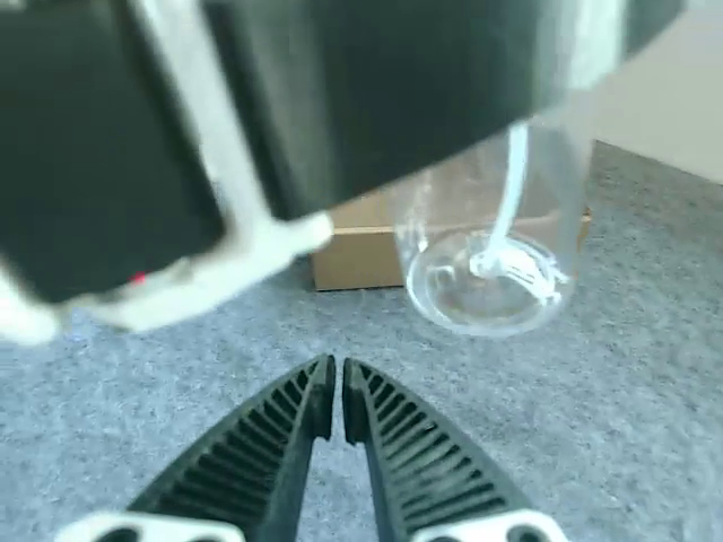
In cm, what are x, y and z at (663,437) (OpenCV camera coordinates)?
(12.3, 7.1, 21.8)

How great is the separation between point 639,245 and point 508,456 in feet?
0.61

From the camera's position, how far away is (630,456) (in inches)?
8.28

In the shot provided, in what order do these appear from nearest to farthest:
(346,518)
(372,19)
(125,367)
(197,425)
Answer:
(372,19) → (346,518) → (197,425) → (125,367)

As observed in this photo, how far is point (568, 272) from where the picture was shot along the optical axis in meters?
0.30

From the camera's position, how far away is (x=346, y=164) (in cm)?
6.2

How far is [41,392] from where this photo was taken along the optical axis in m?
0.23

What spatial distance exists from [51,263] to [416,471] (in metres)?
0.06

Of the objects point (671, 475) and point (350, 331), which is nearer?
point (671, 475)

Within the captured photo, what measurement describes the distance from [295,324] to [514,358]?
0.11 meters

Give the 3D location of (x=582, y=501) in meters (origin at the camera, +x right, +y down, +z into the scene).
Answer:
(0.079, 0.088, 0.195)

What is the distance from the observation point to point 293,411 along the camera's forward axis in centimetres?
10.9

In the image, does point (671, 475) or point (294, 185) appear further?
point (671, 475)

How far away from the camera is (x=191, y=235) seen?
0.211 feet

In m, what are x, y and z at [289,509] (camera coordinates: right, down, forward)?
(-0.015, 0.042, 0.089)

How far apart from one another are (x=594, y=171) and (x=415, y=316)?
0.22 meters

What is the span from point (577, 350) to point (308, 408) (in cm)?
18.4

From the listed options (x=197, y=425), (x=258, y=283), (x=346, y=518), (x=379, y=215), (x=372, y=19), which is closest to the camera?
(x=372, y=19)

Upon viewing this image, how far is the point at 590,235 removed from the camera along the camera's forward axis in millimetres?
330

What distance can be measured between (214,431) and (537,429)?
0.16m

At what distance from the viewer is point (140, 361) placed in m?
0.24

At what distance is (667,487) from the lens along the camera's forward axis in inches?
7.90

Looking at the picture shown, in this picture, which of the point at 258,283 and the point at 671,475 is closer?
the point at 671,475
